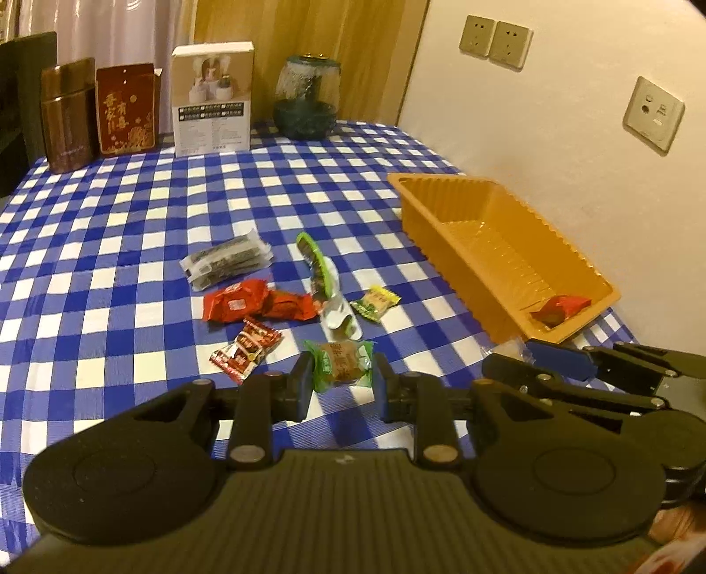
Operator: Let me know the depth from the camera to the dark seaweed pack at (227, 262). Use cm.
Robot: about 30.0 centimeters
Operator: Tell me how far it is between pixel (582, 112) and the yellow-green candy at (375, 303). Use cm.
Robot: about 45.3 centimeters
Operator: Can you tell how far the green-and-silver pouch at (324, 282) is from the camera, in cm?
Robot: about 29.0 centimeters
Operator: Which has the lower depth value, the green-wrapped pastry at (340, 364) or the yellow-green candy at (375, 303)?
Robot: the green-wrapped pastry
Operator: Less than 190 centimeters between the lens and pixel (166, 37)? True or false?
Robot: true
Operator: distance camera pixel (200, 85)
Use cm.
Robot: about 42.2 centimeters
